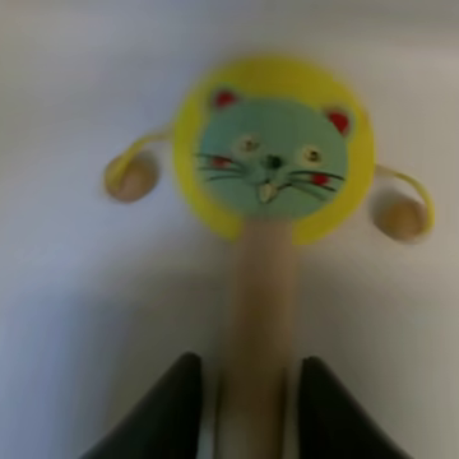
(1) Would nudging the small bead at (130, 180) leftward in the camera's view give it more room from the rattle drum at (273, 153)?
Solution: Yes.
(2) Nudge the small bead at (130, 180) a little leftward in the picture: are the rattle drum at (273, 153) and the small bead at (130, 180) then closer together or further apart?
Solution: Further apart.
